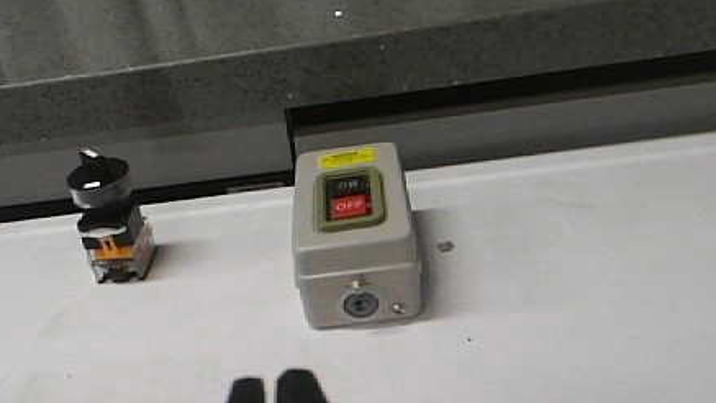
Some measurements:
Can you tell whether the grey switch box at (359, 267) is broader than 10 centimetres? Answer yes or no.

no

